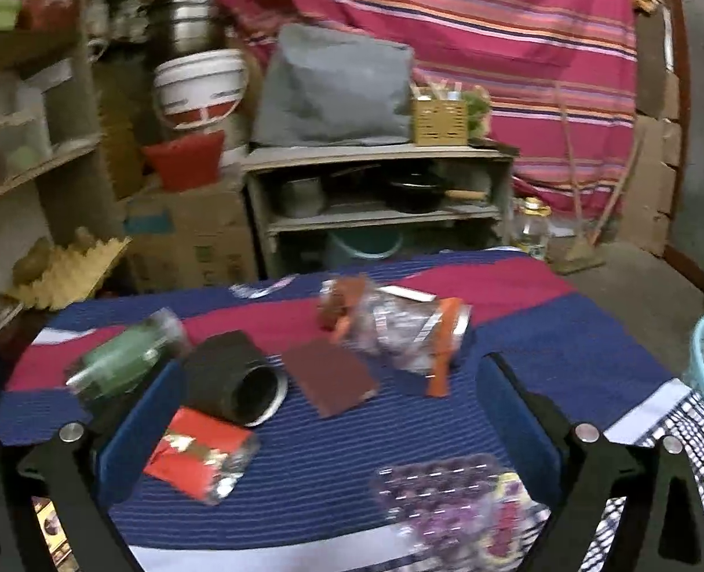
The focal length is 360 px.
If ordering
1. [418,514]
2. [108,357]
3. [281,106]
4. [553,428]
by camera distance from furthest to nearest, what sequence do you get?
[281,106]
[108,357]
[418,514]
[553,428]

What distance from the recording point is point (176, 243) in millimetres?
818

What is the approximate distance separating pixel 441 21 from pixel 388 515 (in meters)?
1.36

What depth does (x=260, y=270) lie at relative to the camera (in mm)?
1004

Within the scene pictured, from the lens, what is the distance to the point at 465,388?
0.29m

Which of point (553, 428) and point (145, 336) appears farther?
point (145, 336)

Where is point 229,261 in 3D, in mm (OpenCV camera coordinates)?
(-302, -58, 852)

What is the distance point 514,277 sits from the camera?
41.6 centimetres

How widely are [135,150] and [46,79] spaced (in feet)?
1.25

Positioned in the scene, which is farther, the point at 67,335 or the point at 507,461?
the point at 67,335

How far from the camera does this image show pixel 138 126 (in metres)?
0.93

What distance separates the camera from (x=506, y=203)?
3.165ft

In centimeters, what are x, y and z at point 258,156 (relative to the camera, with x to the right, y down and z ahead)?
(-26.4, -36.6, 94.2)

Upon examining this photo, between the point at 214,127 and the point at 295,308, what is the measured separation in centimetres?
80.8

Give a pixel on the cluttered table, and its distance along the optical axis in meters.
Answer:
[328, 498], 0.217 meters

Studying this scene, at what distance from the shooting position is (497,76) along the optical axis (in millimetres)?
1124

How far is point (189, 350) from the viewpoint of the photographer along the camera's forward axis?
32.2 centimetres

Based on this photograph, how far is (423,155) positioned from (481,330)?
642 millimetres
